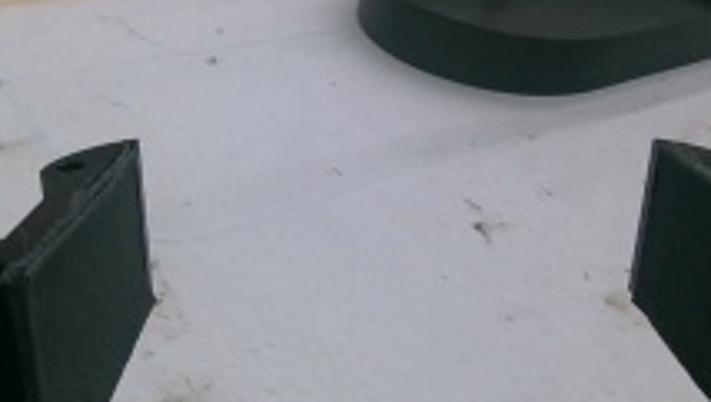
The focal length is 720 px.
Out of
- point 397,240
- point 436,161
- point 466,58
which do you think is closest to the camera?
point 397,240

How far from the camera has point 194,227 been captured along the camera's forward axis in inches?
9.43

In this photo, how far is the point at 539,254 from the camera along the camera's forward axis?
0.253 metres

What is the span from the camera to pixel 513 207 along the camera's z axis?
272 mm

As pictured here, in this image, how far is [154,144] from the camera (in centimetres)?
27.4

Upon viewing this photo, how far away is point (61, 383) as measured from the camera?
7.7 centimetres

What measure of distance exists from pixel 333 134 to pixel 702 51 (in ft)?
0.786

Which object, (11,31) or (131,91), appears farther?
(11,31)

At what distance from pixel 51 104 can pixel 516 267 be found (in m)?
0.192

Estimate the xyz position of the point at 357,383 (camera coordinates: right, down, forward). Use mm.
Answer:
(0, 49, 197)

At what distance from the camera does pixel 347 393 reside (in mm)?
194

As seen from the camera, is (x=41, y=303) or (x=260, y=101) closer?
(x=41, y=303)

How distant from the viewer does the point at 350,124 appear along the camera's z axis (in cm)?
30.6

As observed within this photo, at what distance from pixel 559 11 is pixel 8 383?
17.14 inches

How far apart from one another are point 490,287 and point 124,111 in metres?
0.162

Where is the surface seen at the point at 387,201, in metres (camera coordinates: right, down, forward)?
(0.011, 0.000, 0.265)

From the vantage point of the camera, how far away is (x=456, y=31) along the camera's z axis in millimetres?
336
